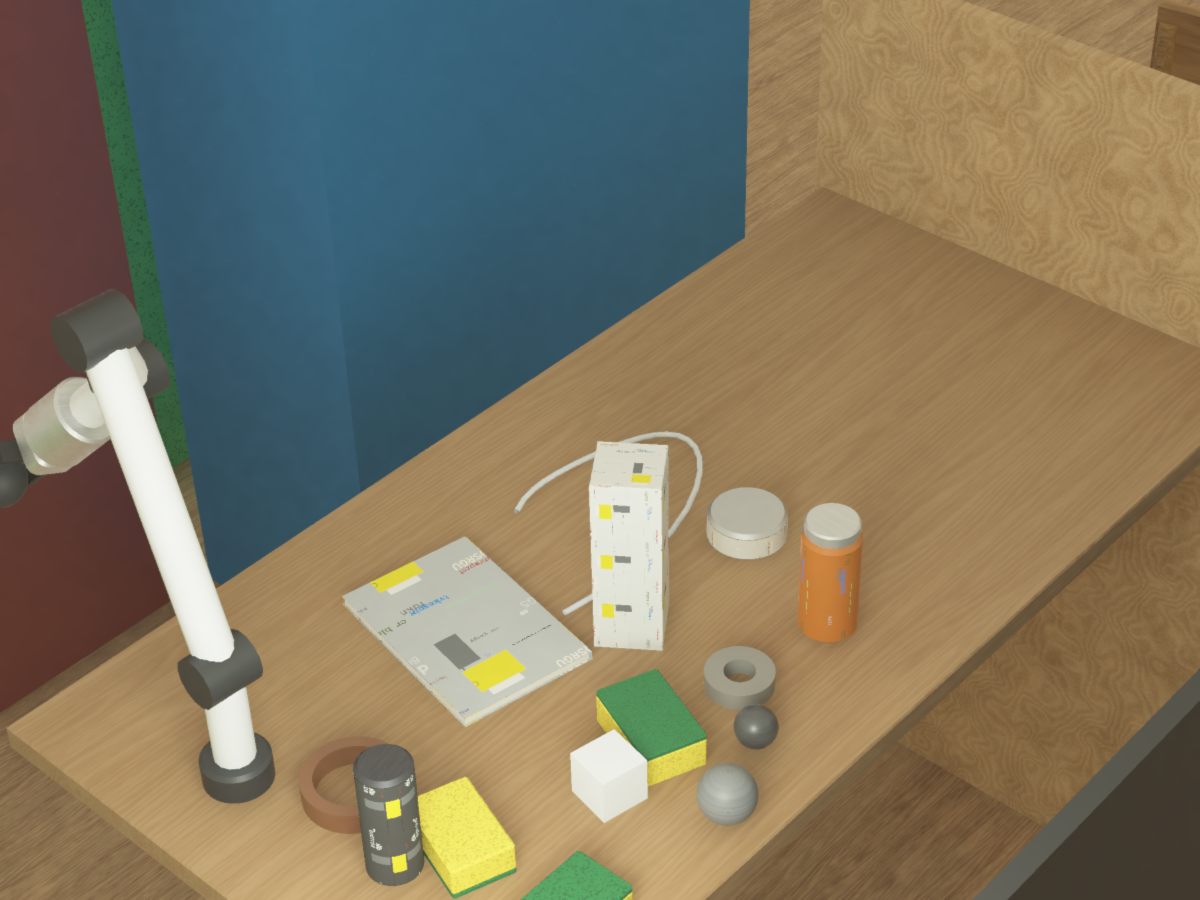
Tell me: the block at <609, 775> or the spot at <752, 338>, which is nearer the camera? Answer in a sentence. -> In the depth comparison of the block at <609, 775> and the spot at <752, 338>, the closer one is the block at <609, 775>.
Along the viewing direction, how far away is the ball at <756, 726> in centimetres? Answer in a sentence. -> From the viewpoint of this photo, the ball at <756, 726> is 214 centimeters away.
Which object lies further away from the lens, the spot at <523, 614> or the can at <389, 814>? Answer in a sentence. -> For the spot at <523, 614> versus the can at <389, 814>, the deeper object is the spot at <523, 614>.
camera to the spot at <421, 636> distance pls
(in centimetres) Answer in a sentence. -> From the viewpoint of this photo, the spot at <421, 636> is 228 centimeters away.
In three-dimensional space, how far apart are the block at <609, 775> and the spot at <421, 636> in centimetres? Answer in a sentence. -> As the crow flies, the block at <609, 775> to the spot at <421, 636> is 30 centimeters.
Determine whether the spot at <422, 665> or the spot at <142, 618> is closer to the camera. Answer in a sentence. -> Weighing the spot at <422, 665> against the spot at <142, 618> for camera distance, the nearer is the spot at <422, 665>.
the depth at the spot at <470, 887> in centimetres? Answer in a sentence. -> The range from the camera to the spot at <470, 887> is 203 centimeters.
